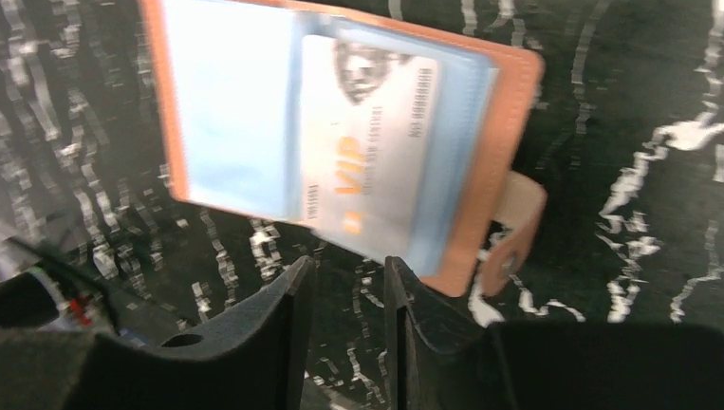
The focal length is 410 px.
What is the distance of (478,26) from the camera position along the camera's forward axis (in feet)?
0.453

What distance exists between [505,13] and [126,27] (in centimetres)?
20.5

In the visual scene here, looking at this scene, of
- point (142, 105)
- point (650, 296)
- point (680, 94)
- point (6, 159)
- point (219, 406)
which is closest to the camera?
point (219, 406)

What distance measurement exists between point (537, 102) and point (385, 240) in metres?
0.081

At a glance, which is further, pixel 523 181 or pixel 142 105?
pixel 142 105

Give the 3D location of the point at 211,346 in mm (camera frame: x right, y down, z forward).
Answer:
(-24, 23, 66)

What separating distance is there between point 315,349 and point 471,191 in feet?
0.534

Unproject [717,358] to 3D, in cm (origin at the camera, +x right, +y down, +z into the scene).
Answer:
(2.8, 1.2, 3.2)

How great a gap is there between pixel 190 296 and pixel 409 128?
24.8 cm

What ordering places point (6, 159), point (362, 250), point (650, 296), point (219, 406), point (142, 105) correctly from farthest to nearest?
point (6, 159), point (142, 105), point (362, 250), point (650, 296), point (219, 406)

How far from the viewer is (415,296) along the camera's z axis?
0.100 metres

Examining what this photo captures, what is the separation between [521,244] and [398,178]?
0.173ft

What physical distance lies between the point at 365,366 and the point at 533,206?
14.8 cm

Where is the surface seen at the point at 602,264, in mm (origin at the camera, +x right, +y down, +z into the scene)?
(88, 22, 147)

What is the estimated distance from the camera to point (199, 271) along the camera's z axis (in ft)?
0.975

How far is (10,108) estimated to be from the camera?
1.146 ft

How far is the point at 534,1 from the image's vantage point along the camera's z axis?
127mm

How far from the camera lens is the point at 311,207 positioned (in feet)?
0.626

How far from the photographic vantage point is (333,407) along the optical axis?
0.281m

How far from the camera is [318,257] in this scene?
8.87 inches

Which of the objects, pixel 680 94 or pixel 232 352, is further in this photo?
pixel 680 94

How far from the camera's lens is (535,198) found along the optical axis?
14.8 cm
